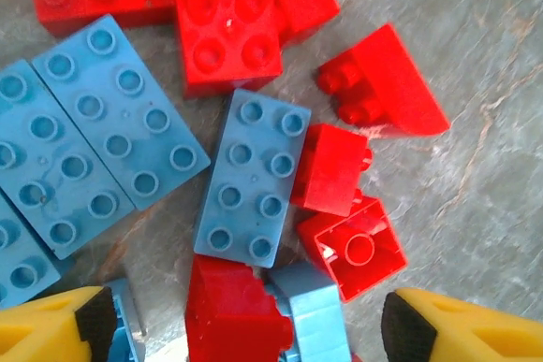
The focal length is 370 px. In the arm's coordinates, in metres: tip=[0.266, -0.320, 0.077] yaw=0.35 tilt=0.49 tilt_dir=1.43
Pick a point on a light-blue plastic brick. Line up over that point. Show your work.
Light-blue plastic brick: pixel (245, 202)
Spot straight below the gripper: (240, 290)
Gap right in the picture ≈ 0.010 m
Gap up in the picture ≈ 0.021 m
Picture right, in the arm's axes = (cos(yaw), sin(yaw)) = (cos(0.35), sin(0.35)) = (0.939, 0.343)
Picture up, in the arm's axes = (-sin(yaw), cos(yaw)) = (-0.343, 0.939)
Move = gap right × picture right + gap up × picture up = 0.010 × (0.939, 0.343) + 0.021 × (-0.343, 0.939) = (0.002, 0.023) m
Target = tip + move = (0.266, -0.320) + (0.002, 0.023) = (0.268, -0.297) m
Length of the move = √(0.002² + 0.023²) = 0.023 m
Lined up before the move (within 0.02 m)? 0.023 ≥ 0.02, so no
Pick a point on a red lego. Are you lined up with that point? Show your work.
Red lego: pixel (381, 92)
Spot straight below the gripper: (240, 290)
Gap right in the picture ≈ 0.060 m
Gap up in the picture ≈ 0.061 m
Picture right, in the arm's axes = (cos(yaw), sin(yaw)) = (cos(0.35), sin(0.35)) = (0.939, 0.343)
Picture up, in the arm's axes = (-sin(yaw), cos(yaw)) = (-0.343, 0.939)
Move = gap right × picture right + gap up × picture up = 0.060 × (0.939, 0.343) + 0.061 × (-0.343, 0.939) = (0.035, 0.078) m
Target = tip + move = (0.266, -0.320) + (0.035, 0.078) = (0.301, -0.242) m
Length of the move = √(0.035² + 0.078²) = 0.085 m
Lined up (within 0.02 m)? 0.085 ≥ 0.02, so no
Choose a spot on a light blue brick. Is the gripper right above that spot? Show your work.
Light blue brick: pixel (8, 120)
Spot straight below the gripper: (240, 290)
Gap right in the picture ≈ -0.071 m
Gap up in the picture ≈ 0.051 m
Picture right, in the arm's axes = (cos(yaw), sin(yaw)) = (cos(0.35), sin(0.35)) = (0.939, 0.343)
Picture up, in the arm's axes = (-sin(yaw), cos(yaw)) = (-0.343, 0.939)
Move = gap right × picture right + gap up × picture up = -0.071 × (0.939, 0.343) + 0.051 × (-0.343, 0.939) = (-0.084, 0.024) m
Target = tip + move = (0.266, -0.320) + (-0.084, 0.024) = (0.182, -0.296) m
Length of the move = √((-0.084)² + 0.024²) = 0.087 m
Lined up (within 0.02 m)? 0.087 ≥ 0.02, so no
